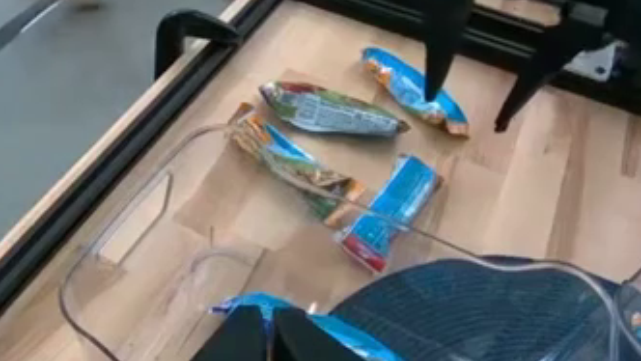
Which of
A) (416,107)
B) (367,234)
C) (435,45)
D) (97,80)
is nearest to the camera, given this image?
(435,45)

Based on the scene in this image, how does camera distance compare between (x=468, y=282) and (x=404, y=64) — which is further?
(x=404, y=64)

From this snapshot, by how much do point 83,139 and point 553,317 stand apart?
1484mm

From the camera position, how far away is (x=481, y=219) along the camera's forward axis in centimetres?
52.1

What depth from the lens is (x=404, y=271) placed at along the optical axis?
18.35 inches

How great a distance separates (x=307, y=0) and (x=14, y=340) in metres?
0.47

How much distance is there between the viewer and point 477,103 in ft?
2.05

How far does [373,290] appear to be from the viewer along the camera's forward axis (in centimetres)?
44.8

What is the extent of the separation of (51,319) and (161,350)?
0.08 m

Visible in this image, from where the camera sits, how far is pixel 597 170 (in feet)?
1.92

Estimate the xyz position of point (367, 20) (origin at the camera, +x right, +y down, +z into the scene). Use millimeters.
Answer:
(45, -166, 683)

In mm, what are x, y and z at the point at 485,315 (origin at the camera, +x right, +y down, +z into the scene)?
(112, 94, 453)

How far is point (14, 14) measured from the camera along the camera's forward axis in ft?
6.54

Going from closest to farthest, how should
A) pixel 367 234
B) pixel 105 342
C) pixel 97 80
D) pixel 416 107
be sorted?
pixel 105 342 < pixel 367 234 < pixel 416 107 < pixel 97 80

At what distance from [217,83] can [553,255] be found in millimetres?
314

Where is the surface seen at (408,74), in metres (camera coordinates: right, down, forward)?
(0.077, -0.096, 0.602)

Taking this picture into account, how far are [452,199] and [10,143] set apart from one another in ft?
4.68

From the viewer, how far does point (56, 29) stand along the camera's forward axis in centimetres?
197.4

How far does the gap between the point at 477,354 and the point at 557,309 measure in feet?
0.19

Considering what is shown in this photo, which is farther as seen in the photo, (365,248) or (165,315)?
(365,248)

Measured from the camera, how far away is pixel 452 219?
51.6 cm

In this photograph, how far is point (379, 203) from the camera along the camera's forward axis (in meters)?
0.49

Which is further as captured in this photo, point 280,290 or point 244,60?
point 244,60
